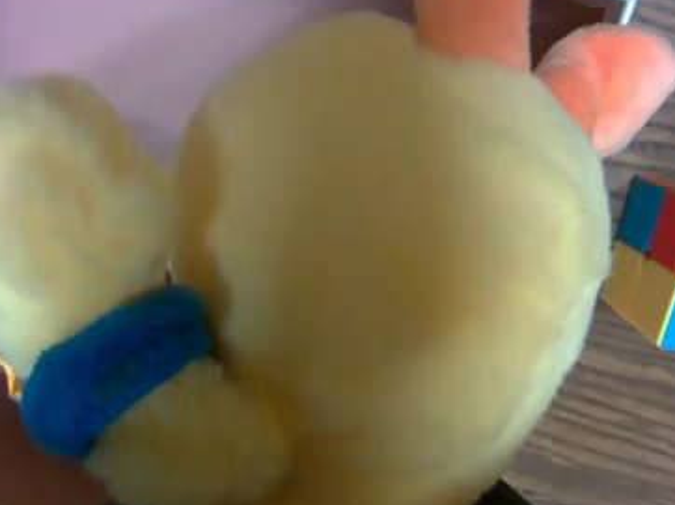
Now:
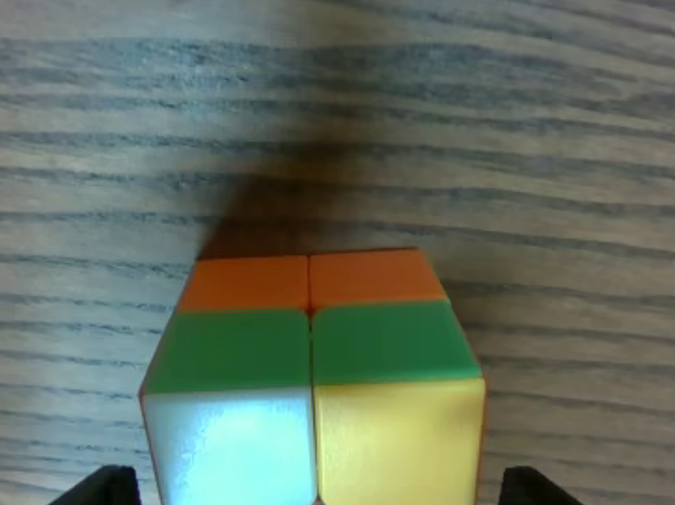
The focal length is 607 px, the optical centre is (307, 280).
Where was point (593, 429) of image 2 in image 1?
out of view
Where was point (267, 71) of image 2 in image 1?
out of view
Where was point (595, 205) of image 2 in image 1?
out of view
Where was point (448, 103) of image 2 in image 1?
out of view
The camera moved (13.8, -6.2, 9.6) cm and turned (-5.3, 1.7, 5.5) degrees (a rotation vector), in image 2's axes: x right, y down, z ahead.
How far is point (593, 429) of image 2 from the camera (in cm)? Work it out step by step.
Same point in image 1: out of view, so can't triangulate
Depth by eye ≈ 15.1 cm
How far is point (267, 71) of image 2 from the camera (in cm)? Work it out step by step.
Same point in image 1: out of view, so can't triangulate
Depth by eye ≈ 11.6 cm
